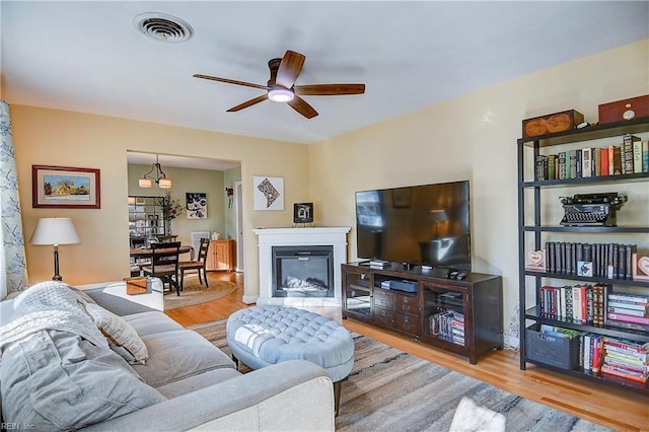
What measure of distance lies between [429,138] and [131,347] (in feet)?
11.0

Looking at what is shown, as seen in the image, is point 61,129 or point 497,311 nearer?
point 497,311

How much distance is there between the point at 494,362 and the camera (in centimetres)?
290

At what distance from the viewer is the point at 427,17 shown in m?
2.12

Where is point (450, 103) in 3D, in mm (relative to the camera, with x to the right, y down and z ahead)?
(1318, -1169, 3604)

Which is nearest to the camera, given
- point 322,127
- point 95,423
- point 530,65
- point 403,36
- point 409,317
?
point 95,423

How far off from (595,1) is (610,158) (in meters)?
1.02

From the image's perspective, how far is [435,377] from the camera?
2.64 meters

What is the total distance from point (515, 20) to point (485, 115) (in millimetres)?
1224

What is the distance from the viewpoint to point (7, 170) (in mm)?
3135

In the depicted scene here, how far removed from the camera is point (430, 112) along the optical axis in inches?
150

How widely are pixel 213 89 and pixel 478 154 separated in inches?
103

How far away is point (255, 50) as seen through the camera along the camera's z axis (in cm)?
248

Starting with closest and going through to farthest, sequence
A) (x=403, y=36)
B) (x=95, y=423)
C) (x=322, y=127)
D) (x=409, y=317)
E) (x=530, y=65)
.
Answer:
(x=95, y=423) → (x=403, y=36) → (x=530, y=65) → (x=409, y=317) → (x=322, y=127)

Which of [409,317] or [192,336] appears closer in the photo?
[192,336]

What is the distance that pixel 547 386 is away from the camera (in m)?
2.47

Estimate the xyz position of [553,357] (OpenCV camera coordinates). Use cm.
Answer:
(171, 106, 258)

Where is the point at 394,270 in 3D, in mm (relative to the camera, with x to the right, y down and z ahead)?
(735, 566, 3600)

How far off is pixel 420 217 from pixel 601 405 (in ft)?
6.36

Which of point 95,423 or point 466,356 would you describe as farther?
point 466,356

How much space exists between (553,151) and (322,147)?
10.5 ft

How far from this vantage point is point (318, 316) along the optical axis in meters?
2.76

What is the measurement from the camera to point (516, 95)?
3094 mm
